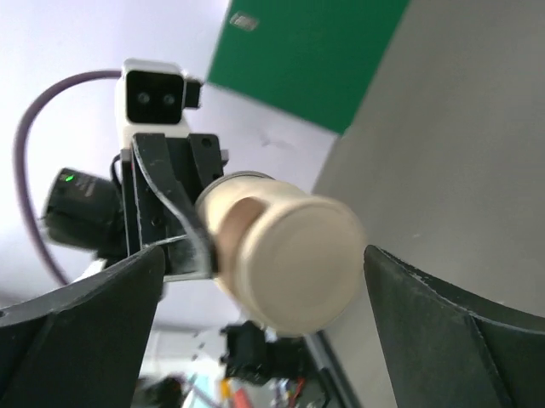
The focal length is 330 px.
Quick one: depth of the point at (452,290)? 9.3 cm
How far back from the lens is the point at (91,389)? 8.9 cm
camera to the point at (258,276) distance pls 13.4 cm
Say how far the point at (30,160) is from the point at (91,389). 72.4 cm
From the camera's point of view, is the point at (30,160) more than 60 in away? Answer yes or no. no
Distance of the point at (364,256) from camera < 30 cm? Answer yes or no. yes
